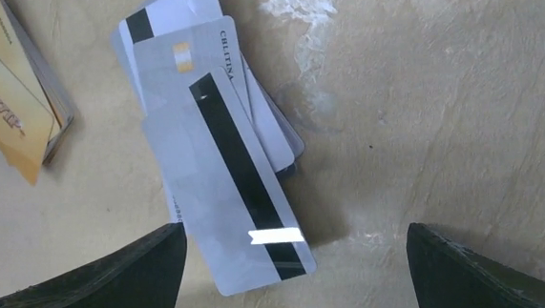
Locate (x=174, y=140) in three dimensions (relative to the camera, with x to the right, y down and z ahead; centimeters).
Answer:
(-4.1, -0.5, 17.8)

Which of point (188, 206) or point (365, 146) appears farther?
point (188, 206)

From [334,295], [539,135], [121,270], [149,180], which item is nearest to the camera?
[121,270]

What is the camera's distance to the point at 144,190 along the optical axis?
0.727 feet

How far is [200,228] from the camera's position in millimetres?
181

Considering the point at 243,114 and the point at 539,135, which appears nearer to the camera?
the point at 539,135

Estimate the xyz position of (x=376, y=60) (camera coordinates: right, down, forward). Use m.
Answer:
(0.037, -0.033, 0.144)

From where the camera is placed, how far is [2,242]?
1.039 feet

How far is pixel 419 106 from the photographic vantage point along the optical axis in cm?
13.9

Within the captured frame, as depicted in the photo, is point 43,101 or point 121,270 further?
point 43,101

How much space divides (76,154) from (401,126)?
188 mm

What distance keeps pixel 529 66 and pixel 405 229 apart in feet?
0.226

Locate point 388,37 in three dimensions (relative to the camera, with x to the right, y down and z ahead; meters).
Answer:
(0.040, -0.040, 0.139)

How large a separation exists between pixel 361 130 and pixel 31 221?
24.4 centimetres

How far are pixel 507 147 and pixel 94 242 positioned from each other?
0.230 metres

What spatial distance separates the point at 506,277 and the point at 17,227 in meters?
0.313

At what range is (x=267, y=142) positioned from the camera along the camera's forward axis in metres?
0.156

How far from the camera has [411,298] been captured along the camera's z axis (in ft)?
0.510

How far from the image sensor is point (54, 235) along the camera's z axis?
276mm

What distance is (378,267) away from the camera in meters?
0.160

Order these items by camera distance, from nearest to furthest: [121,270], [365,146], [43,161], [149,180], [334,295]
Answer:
[121,270], [365,146], [334,295], [149,180], [43,161]

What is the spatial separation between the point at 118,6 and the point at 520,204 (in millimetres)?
191

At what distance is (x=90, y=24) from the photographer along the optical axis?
0.706 feet
